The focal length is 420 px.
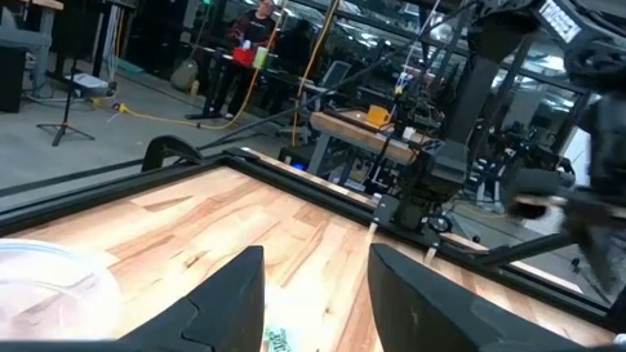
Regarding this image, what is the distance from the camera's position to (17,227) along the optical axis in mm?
388

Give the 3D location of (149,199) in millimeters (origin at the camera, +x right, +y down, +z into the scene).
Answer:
(-227, 32, 562)

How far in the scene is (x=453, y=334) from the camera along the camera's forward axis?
66 millimetres

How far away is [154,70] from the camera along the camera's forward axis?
477.6cm

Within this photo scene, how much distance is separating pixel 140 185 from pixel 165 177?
6.4 centimetres

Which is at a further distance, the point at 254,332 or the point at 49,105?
the point at 49,105

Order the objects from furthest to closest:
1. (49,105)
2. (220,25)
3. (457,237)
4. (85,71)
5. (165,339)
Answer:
1. (220,25)
2. (85,71)
3. (49,105)
4. (457,237)
5. (165,339)

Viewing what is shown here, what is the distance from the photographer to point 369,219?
2.517ft

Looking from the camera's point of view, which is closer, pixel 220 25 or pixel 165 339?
pixel 165 339

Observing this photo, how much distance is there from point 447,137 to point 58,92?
4.08 m

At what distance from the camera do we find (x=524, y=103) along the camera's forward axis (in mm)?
3934

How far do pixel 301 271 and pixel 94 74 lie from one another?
434.5 cm

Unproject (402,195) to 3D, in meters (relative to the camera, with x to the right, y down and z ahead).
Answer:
(0.156, 0.035, 0.753)

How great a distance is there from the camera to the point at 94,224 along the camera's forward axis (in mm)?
450

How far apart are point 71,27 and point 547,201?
13.885ft

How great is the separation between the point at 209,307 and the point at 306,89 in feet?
13.73

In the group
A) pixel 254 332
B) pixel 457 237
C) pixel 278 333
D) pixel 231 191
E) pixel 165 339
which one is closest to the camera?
pixel 165 339

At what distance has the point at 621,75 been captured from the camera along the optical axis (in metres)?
0.43

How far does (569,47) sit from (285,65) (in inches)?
162.51

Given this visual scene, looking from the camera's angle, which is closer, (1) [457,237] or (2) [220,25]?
(1) [457,237]

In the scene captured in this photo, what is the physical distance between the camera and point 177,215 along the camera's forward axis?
0.54 metres

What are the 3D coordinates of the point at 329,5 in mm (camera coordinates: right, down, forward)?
(164, -1755, 4390)

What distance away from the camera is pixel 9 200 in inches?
78.21
